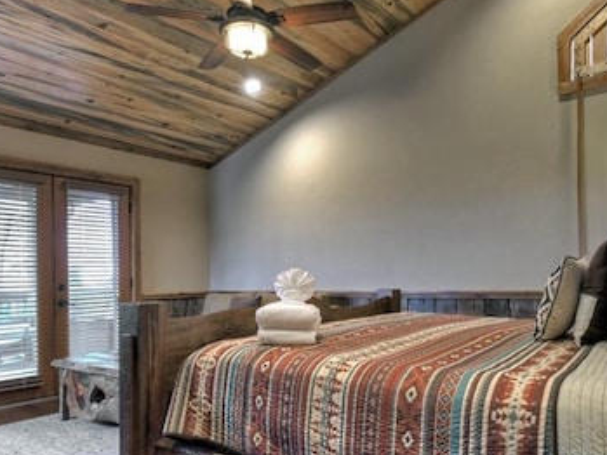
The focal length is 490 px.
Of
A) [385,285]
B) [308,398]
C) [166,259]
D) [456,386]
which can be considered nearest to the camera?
[456,386]

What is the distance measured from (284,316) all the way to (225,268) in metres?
3.87

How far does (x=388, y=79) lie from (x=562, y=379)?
3.64 meters

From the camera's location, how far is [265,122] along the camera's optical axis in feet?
17.4

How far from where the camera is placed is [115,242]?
5.05 m

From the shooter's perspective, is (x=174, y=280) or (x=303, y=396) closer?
(x=303, y=396)

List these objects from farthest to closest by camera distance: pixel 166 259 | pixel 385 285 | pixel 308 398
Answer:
pixel 166 259 → pixel 385 285 → pixel 308 398

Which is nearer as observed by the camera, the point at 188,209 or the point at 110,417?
the point at 110,417

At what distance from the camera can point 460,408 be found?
4.03ft

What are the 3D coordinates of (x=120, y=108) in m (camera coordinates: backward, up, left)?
(-4.56, 1.02, 1.58)

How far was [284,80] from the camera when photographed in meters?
4.72

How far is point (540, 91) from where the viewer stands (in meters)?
3.60

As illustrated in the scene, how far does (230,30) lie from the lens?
110 inches

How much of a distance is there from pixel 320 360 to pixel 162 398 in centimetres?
70

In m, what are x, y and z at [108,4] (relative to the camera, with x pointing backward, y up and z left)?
(-3.45, 1.44, 1.25)

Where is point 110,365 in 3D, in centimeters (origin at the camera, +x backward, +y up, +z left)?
(-339, -95, 130)

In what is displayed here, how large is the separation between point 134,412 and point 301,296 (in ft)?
2.55

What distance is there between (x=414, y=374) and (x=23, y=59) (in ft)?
12.0

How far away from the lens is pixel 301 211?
496 centimetres

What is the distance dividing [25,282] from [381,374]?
3932 millimetres

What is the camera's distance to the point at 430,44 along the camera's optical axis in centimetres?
420

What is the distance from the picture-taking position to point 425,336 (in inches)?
80.9

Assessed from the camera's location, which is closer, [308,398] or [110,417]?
[308,398]
